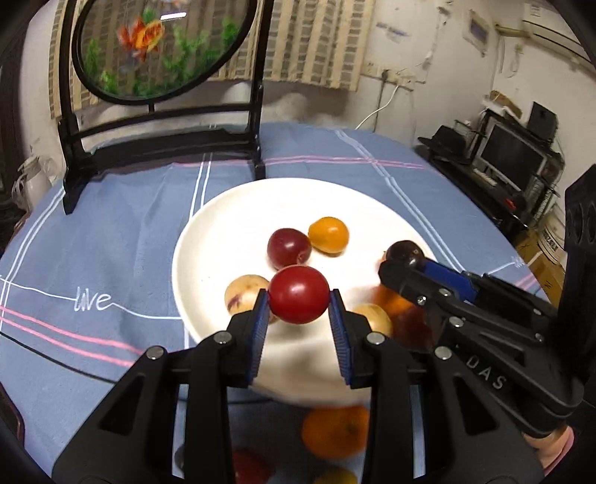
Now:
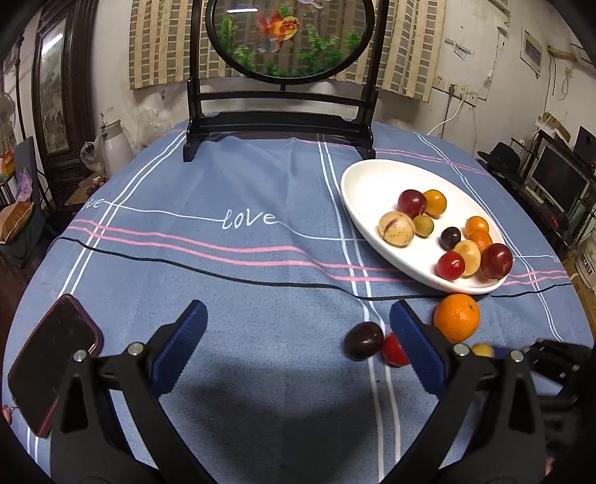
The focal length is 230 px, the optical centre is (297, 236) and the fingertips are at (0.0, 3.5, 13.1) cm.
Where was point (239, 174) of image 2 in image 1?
[99, 232]
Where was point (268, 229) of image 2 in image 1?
[101, 316]
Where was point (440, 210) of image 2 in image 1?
[339, 245]
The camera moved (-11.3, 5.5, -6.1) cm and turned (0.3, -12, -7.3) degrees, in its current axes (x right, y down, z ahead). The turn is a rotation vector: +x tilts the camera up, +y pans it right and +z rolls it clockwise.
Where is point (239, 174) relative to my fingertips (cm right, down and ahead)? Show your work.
Same point in image 1: (99, 232)
Lens distortion: too large to triangulate
Depth ≈ 31.1 cm
Right of the camera ≈ -8.3 cm
Down from the camera ≈ -8.7 cm
From the fingertips = (right, down, depth) - fingertips = (-8.3, -8.7, 31.1) - (0.0, 3.5, 13.1) = (-8.3, -12.2, 18.0) cm
If I closed now, would that point be between the fingertips? no
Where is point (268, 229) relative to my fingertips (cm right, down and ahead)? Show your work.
Same point in image 1: (101, 316)
Lens distortion: too large to triangulate
Depth ≈ 22.4 cm
Right of the camera = (x - centre x) · depth / focal length = (268 - 297) · 22.4 / 230 = -2.8 cm
Down from the camera = (y - centre y) · depth / focal length = (229 - 236) · 22.4 / 230 = -0.7 cm
From the fingertips = (right, down, depth) - fingertips = (-2.8, -0.7, 22.4) - (0.0, 3.5, 13.1) = (-2.8, -4.2, 9.3) cm
If I closed now, would that point be between the fingertips? no
